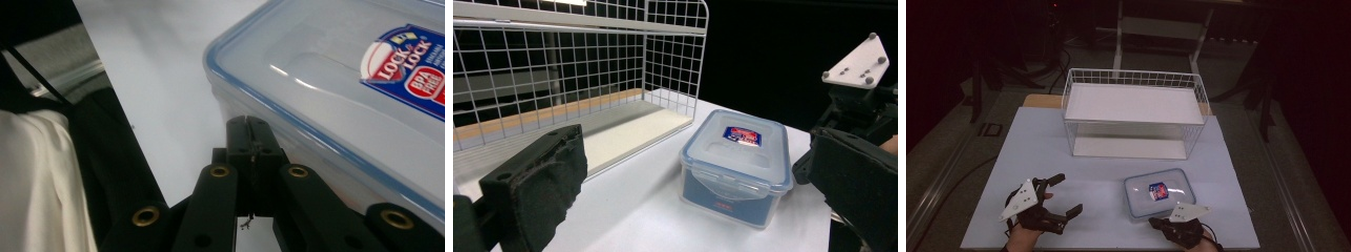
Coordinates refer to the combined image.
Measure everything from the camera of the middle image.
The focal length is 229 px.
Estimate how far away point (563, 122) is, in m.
0.427
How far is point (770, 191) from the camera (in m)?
0.233
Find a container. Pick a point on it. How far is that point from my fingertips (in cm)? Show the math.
Where the fingertips would meet: pixel (694, 141), depth: about 11.4 cm
Container: pixel (736, 157), depth: about 27.2 cm
Ahead = object depth - fingertip depth = 27.2 - 11.4 = 15.8 cm
Right of the fingertips: about 6.3 cm
Down from the fingertips: about 3.0 cm
Straight-line distance = sqrt(ahead^2 + right^2 + down^2) = sqrt(15.8^2 + 6.3^2 + 3.0^2) = 17.3 cm
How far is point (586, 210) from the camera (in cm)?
25.9
